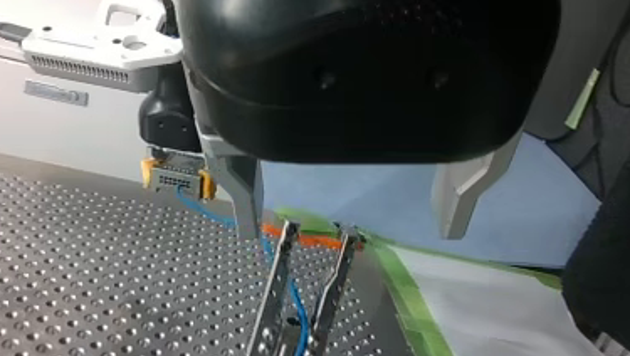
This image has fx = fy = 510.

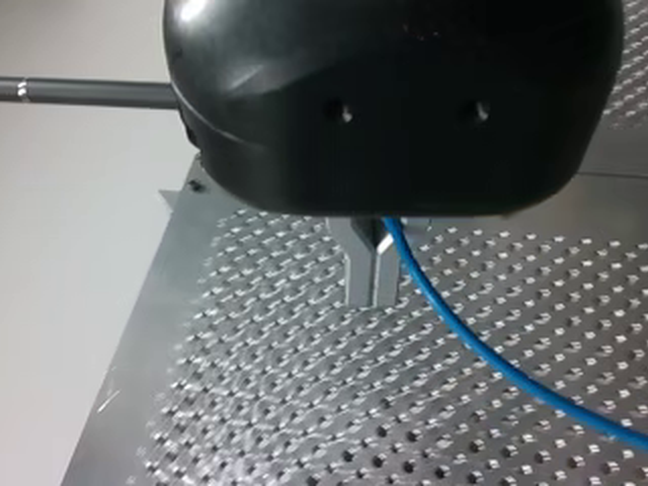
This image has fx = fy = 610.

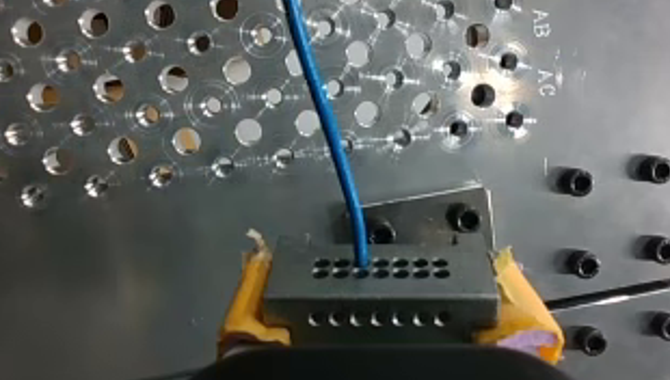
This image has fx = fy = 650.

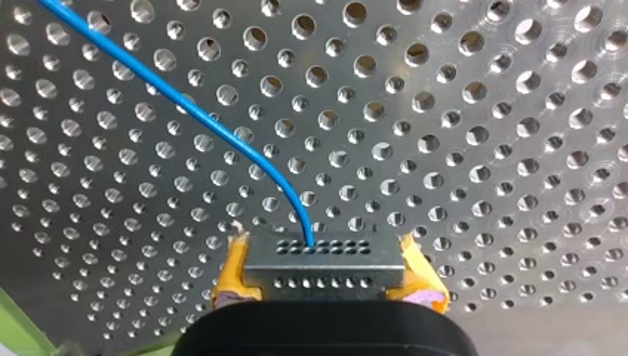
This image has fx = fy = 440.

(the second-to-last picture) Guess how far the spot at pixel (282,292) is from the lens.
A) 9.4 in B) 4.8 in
B
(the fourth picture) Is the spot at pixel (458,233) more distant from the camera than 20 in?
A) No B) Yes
A
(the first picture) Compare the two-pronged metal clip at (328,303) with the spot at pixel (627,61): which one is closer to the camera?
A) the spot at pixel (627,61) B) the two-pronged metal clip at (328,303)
B
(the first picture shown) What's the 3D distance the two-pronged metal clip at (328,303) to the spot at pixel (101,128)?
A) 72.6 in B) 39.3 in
B
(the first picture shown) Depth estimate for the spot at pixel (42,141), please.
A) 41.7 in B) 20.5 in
A
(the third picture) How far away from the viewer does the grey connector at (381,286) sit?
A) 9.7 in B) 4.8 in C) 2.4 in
B
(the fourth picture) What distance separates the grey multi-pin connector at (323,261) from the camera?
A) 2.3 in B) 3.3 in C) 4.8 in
C
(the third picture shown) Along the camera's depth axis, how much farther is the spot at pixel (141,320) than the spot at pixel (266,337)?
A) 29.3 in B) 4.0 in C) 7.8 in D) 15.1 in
B
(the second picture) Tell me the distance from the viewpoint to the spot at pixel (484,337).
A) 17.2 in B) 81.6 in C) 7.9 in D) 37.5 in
A
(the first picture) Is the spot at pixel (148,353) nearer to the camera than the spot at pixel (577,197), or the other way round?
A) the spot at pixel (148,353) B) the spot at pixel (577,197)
A
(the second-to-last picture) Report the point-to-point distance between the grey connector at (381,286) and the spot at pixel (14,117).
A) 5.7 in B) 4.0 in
A
